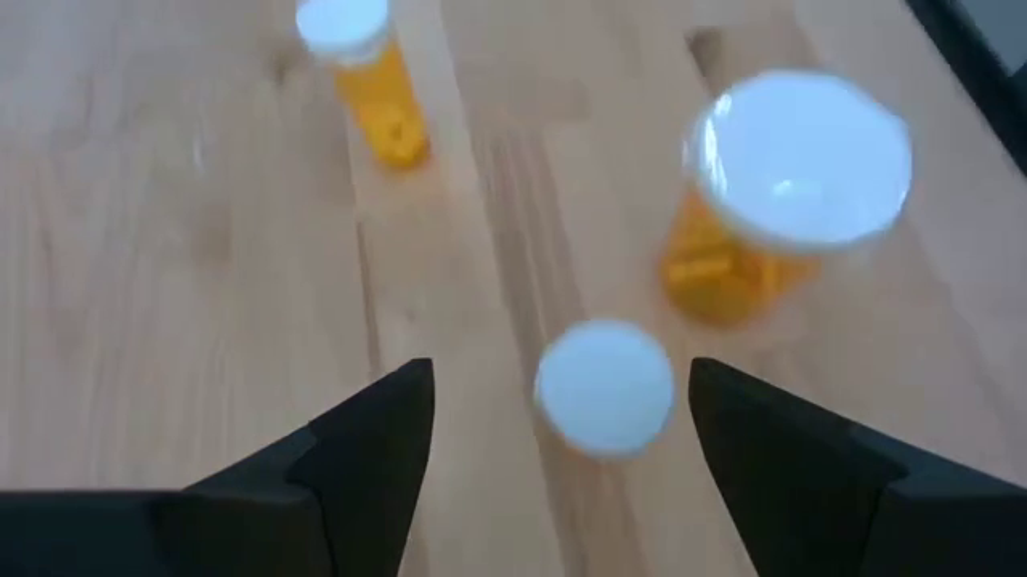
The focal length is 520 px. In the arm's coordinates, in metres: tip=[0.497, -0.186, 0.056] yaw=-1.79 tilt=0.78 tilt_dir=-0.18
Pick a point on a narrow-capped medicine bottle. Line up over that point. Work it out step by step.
Narrow-capped medicine bottle: at (605, 385)
Going straight down, the gripper lands at: (565, 383)
Gap right in the picture ~ 0.007 m
Gap up in the picture ~ -0.003 m
Picture right, in the arm's axes = (cos(yaw), sin(yaw)) = (cos(-1.79), sin(-1.79)) = (-0.217, -0.976)
Picture up, in the arm's axes = (-sin(yaw), cos(yaw)) = (0.976, -0.217)
Move = gap right * picture right + gap up * picture up = 0.007 * (-0.217, -0.976) + (-0.003) * (0.976, -0.217) = (-0.004, -0.006) m
New position = tip + move = (0.497, -0.186) + (-0.004, -0.006) = (0.493, -0.192) m
Length of the move = sqrt((-0.004)**2 + (-0.006)**2) = 0.007 m
Already lined up (within 0.02 m)? 0.007 < 0.02, so yes
